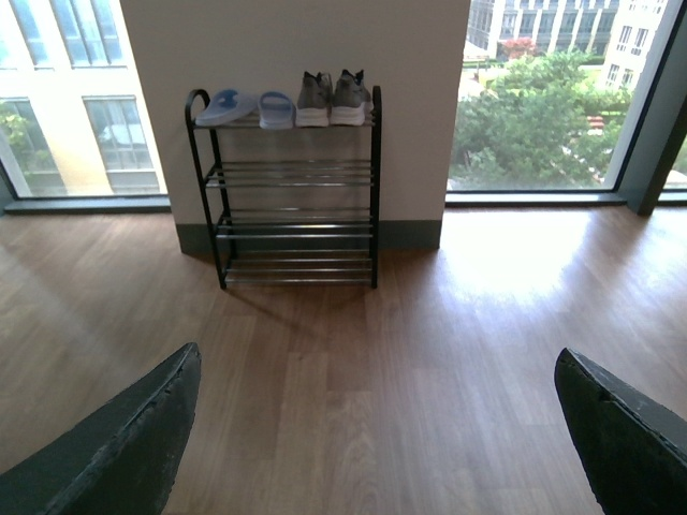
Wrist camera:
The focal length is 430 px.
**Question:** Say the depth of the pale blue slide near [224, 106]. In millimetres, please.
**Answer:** 1150 millimetres

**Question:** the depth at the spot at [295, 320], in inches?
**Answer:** 47.6 inches

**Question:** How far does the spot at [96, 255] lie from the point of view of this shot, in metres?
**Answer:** 1.507 metres

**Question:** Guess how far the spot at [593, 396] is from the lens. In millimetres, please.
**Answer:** 85 millimetres

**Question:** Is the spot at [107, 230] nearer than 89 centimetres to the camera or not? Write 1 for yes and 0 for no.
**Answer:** 0

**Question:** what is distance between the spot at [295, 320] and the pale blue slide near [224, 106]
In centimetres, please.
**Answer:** 61.6 centimetres

